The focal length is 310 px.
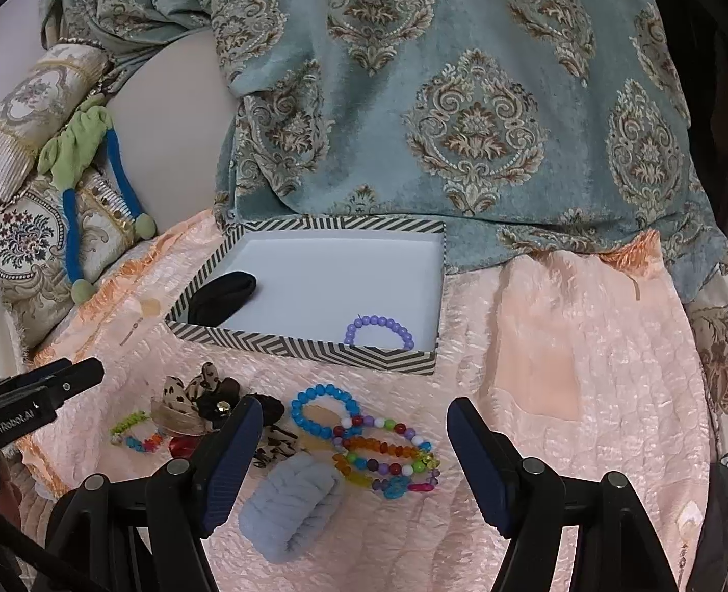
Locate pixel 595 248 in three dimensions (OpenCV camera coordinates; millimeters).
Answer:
(331, -75, 358)

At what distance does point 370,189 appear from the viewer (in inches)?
18.85

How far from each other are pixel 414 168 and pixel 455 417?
0.415m

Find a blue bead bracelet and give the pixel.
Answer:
(325,411)

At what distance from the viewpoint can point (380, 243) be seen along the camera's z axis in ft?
1.476

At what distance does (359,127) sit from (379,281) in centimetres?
25.6

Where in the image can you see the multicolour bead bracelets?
[388, 457]

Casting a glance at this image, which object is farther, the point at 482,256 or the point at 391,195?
the point at 391,195

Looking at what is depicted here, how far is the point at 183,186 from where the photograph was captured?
65.0 centimetres

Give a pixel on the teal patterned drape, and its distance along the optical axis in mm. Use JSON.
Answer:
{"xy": [449, 113], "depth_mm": 397}

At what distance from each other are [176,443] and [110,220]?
29.46 inches

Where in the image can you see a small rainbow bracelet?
[141, 437]

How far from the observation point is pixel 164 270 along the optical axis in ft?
1.606

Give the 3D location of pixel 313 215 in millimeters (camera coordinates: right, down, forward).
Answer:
(-83, -137, 513)

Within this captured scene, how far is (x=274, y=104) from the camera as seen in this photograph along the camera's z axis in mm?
447

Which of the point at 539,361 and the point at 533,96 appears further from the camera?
the point at 533,96

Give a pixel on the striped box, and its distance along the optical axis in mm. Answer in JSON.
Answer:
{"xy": [296, 350], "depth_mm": 303}

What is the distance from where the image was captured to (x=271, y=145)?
0.473 meters

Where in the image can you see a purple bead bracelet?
(379, 330)

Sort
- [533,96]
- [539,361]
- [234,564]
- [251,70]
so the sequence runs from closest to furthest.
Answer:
[234,564] → [539,361] → [533,96] → [251,70]

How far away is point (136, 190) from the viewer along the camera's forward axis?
68.6cm

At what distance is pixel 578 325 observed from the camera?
0.975ft

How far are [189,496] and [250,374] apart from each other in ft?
0.852
